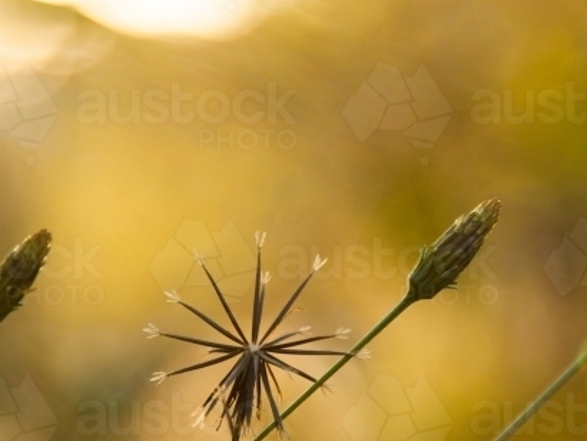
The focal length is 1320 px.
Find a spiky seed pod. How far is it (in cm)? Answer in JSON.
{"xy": [249, 350], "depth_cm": 16.4}
